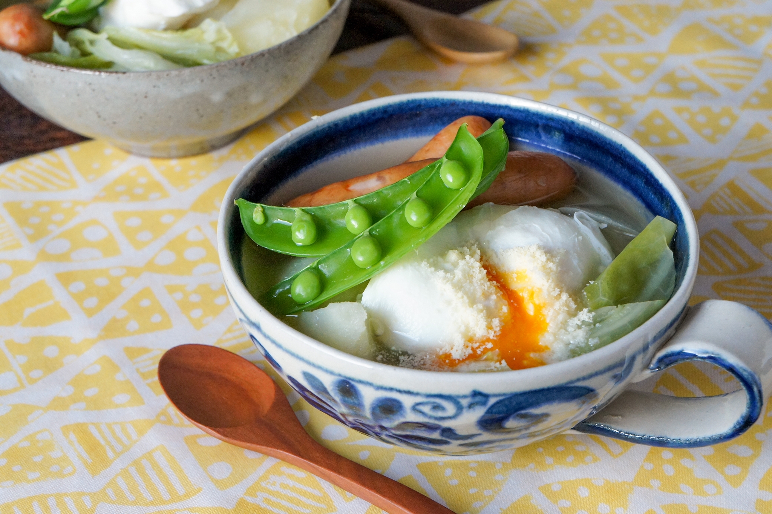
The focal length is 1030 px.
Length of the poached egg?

That's around 2.5in.

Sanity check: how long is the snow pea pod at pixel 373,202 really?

Looks like 2.8in.

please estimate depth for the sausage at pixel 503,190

Somewhere near 11.6in.

